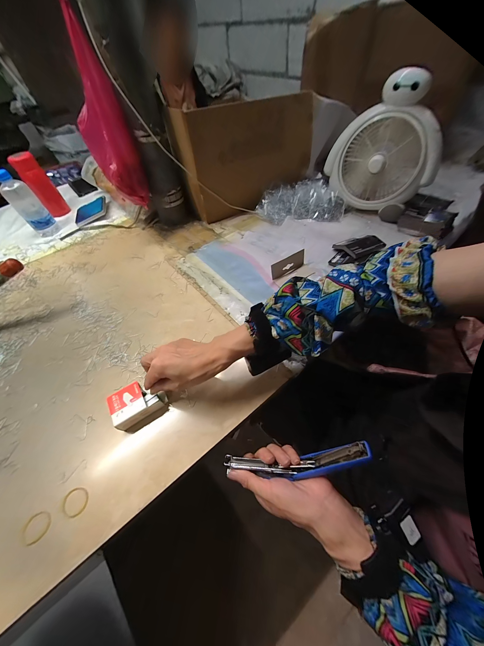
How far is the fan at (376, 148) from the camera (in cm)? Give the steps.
Edge pixels: (431, 74), (334, 192)
Real size ≈ 40.5 cm
Size in the image = √((431 - 334)² + (192 - 74)²) = 153 px
Focal length ≈ 230 px
Depth = focal length · real size / size in the image = 230 · 40.5 / 153 = 60.9 cm
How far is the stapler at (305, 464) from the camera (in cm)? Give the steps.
Edge pixels: (227, 471), (371, 456)
Real size ≈ 18.1 cm
Size in the image = √((371 - 227)² + (471 - 456)²) = 145 px
Depth = focal length · real size / size in the image = 230 · 18.1 / 145 = 28.7 cm
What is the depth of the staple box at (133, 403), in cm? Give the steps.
Edge pixels: (113, 425), (165, 393)
Real size ≈ 9.9 cm
Size in the image = √((165 - 113)² + (425 - 393)²) = 61 px
Depth = focal length · real size / size in the image = 230 · 9.9 / 61 = 37.3 cm
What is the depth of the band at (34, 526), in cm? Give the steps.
Edge pixels: (49, 513), (23, 542)
Real size ≈ 5.1 cm
Size in the image = √((49 - 23)² + (542 - 513)²) = 39 px
Depth = focal length · real size / size in the image = 230 · 5.1 / 39 = 30.1 cm
